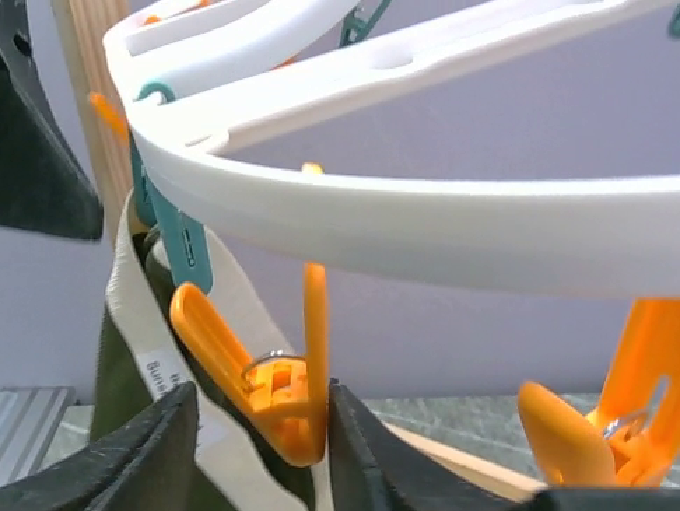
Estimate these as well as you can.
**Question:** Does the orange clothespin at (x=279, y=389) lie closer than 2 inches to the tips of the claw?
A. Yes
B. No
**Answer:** A.

